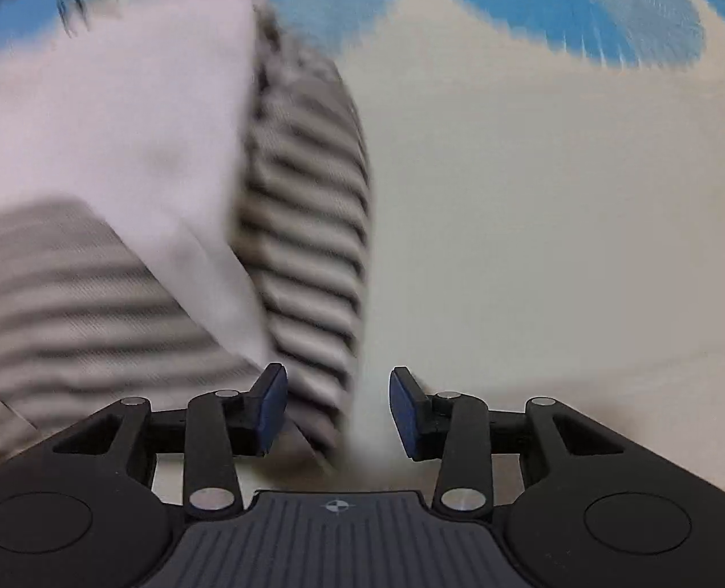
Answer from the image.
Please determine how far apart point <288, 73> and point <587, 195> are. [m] 0.168 m
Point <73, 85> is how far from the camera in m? 0.175 m
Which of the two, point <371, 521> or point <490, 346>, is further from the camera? Point <490, 346>
